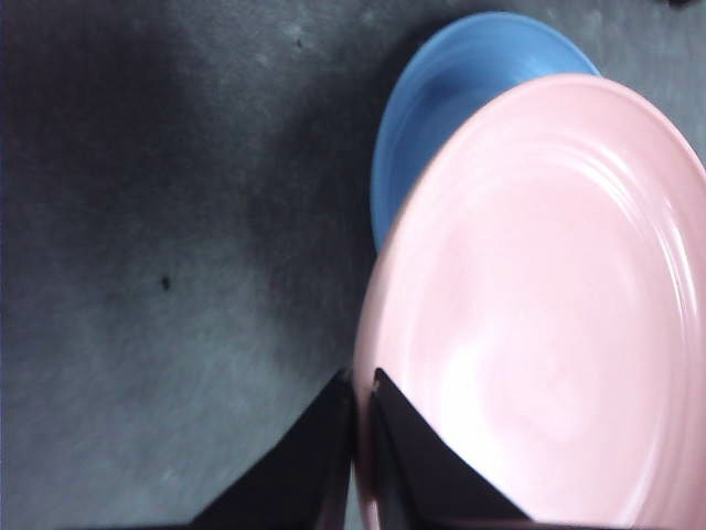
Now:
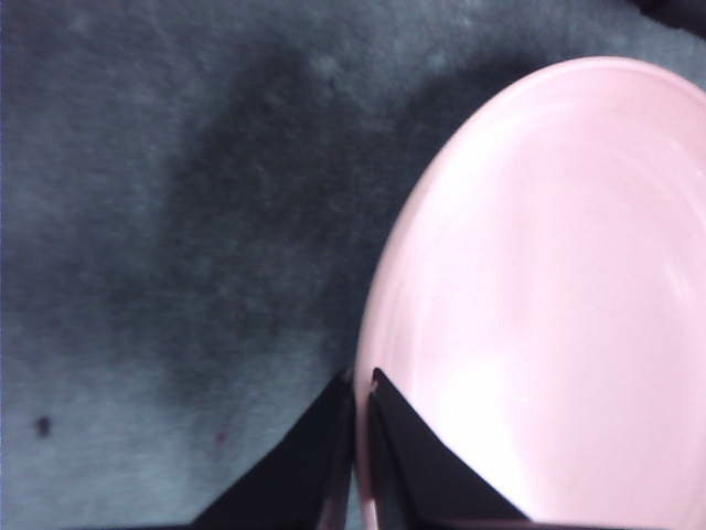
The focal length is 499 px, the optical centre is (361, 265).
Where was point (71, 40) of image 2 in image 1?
[132, 36]
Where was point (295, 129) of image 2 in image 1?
[280, 78]
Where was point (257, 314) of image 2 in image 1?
[278, 203]
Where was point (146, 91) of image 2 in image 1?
[183, 64]
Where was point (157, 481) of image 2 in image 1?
[237, 311]
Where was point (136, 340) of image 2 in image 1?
[208, 225]
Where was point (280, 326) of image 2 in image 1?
[294, 210]
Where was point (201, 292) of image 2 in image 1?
[241, 192]
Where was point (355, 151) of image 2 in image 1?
[322, 88]
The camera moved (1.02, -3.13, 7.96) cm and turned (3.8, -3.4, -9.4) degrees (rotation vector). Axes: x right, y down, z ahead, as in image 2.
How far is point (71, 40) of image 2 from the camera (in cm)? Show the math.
Same point in image 1: (132, 36)
Lens distortion: small
Corrected for the turn = (132, 36) rotated by (-3.8, 3.4, 9.4) degrees = (208, 50)
Disparity in x = 208 - 71 = 137 px
Pixels from centre = 208 - 361 = -153 px
Depth = (focal length · move right - pixels from centre · move ahead) / disparity = (499 · 1.02 - (-153) · 7.96) / 137 = (508.98 - (-1217.88)) / 137 = 1726.86 / 137 = 12.6 cm
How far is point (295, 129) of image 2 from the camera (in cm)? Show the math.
Same point in image 1: (280, 78)
Lens distortion: small
Corrected for the turn = (280, 78) rotated by (-3.8, 3.4, 9.4) degrees = (339, 108)
Disparity in x = 339 - 295 = 44 px
Pixels from centre = 339 - 361 = -22 px
Depth = (focal length · move right - pixels from centre · move ahead) / disparity = (499 · 1.02 - (-22) · 7.96) / 44 = (508.98 - (-175.12)) / 44 = 684.1 / 44 = 15.5 cm
